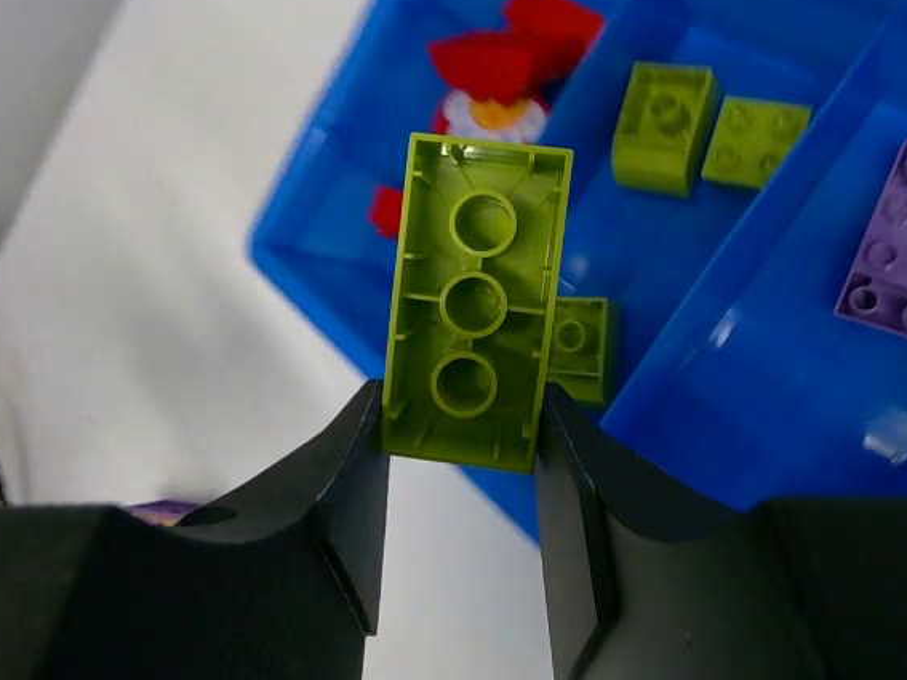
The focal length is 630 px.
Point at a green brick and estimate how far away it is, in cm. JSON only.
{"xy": [485, 204], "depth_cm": 13.0}
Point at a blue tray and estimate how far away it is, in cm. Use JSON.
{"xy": [759, 396], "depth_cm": 24.0}
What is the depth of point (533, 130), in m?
0.267
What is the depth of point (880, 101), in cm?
22.5
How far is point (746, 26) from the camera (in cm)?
23.5
